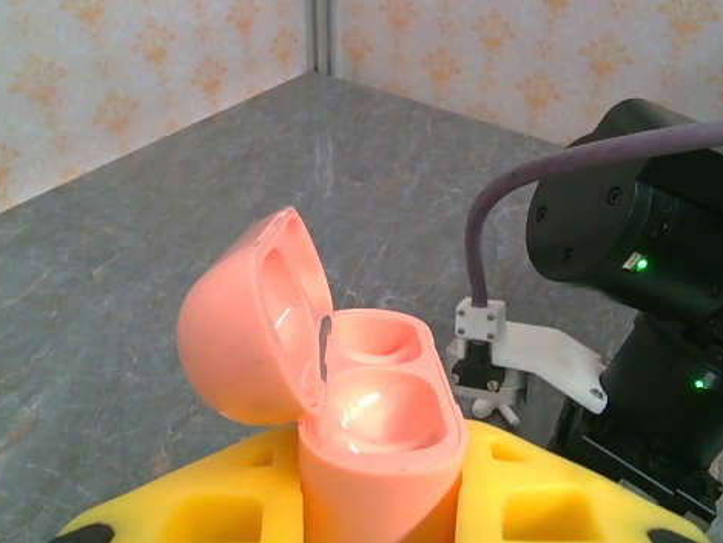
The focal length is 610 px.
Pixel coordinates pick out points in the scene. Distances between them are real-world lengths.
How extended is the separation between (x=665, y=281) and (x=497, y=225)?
37.4cm

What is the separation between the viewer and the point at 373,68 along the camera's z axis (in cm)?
88.0

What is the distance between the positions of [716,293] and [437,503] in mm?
186

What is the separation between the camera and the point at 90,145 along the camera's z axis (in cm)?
66.3

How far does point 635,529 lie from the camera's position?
6.3 centimetres

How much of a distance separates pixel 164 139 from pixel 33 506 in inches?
17.99

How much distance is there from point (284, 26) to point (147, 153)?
0.300m

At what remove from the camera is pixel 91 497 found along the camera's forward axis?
1.179 ft

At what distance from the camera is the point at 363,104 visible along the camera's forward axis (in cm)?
78.8

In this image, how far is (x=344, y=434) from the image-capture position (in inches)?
2.94

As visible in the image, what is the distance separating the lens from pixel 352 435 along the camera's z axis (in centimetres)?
7.6

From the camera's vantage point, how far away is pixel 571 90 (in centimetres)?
72.4

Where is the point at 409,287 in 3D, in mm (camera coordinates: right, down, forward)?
(40, 13, 507)

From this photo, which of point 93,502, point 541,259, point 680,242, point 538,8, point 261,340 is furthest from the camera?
point 538,8

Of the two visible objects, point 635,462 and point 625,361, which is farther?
point 625,361

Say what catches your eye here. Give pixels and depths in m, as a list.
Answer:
- coral-pink charging case (373,468): 0.068 m
- lid (245,318): 0.066 m

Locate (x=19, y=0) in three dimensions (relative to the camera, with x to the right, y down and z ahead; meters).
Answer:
(-0.318, -0.251, 0.548)
